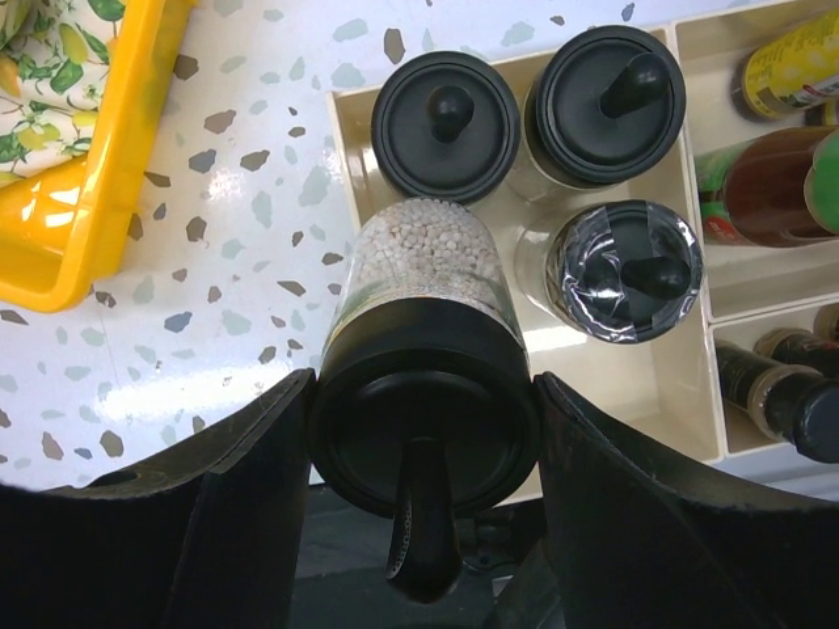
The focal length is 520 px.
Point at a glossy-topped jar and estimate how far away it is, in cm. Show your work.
Pixel: (627, 270)
Edges: (598, 206), (621, 343)
Size in the image = √((621 − 598)² + (343 − 206)²) = 139 px
Real size ≈ 5.8 cm
Depth = focal length × real size ÷ size in the image = 520 × 5.8 ÷ 139 = 21.7 cm
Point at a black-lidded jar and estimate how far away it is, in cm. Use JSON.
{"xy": [445, 125], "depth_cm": 18.2}
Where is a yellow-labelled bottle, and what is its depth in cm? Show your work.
Pixel: (787, 66)
Edges: (778, 37), (809, 107)
Size in the image = √((809 − 778)² + (107 − 37)²) = 77 px
Real size ≈ 4.0 cm
Depth = focal length × real size ÷ size in the image = 520 × 4.0 ÷ 77 = 27.0 cm
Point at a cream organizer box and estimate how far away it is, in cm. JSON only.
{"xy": [631, 380], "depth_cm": 33.4}
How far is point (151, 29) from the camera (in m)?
0.251
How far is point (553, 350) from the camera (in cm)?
33.2
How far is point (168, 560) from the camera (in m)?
0.063
